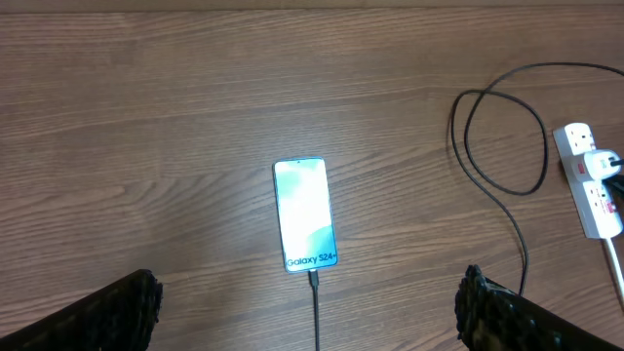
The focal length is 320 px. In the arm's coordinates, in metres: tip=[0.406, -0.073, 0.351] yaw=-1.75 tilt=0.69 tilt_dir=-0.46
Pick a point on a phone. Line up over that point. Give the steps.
Phone: pixel (302, 189)
Going straight down, the gripper lands at: (252, 251)
Offset right in the picture ≈ 0.067 m
Offset up in the picture ≈ 0.088 m
Picture right, in the arm's axes = (cos(yaw), sin(yaw)) = (cos(-1.75), sin(-1.75)) = (-0.178, -0.984)
Picture up, in the arm's axes = (-sin(yaw), cos(yaw)) = (0.984, -0.178)
Move = offset right * picture right + offset up * picture up = 0.067 * (-0.178, -0.984) + 0.088 * (0.984, -0.178) = (0.075, -0.082) m
New position = tip + move = (0.406, -0.073) + (0.075, -0.082) = (0.481, -0.155) m
Length of the move = sqrt(0.075^2 + (-0.082)^2) = 0.111 m
Lined up to begin with (within 0.02 m)? 0.111 >= 0.02, so no
